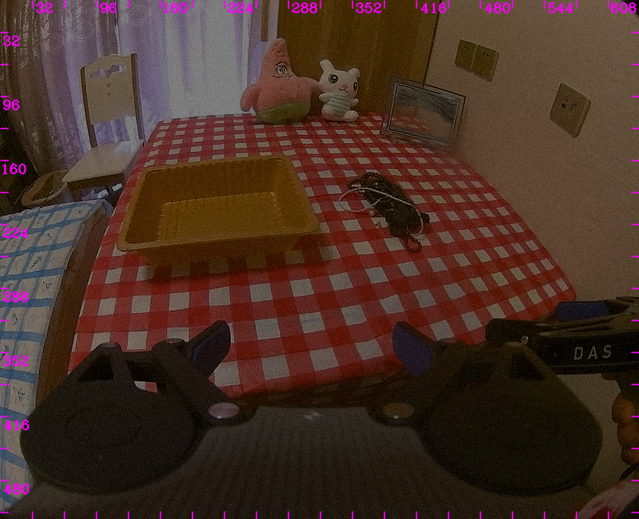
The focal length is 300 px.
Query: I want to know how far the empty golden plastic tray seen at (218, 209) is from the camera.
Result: 49.4 centimeters
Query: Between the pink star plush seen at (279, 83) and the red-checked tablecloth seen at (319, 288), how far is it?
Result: 58.2 centimeters
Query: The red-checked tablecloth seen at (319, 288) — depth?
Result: 40.2 centimeters
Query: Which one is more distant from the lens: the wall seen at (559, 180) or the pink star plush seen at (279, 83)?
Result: The pink star plush
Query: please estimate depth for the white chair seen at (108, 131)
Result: 139.0 centimeters
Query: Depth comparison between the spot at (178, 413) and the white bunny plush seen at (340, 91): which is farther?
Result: The white bunny plush seen at (340, 91)
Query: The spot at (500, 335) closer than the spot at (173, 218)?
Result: Yes
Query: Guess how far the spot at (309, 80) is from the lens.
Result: 75.4 centimeters
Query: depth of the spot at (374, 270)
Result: 42.9 centimeters
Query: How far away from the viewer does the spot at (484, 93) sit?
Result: 61.1 centimeters
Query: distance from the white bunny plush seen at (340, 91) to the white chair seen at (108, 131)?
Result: 148.8 centimeters
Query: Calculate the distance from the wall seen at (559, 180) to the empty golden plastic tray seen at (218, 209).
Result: 68.1 centimeters
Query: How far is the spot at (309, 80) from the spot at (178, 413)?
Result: 87.8 centimeters
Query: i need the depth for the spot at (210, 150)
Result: 64.8 centimeters
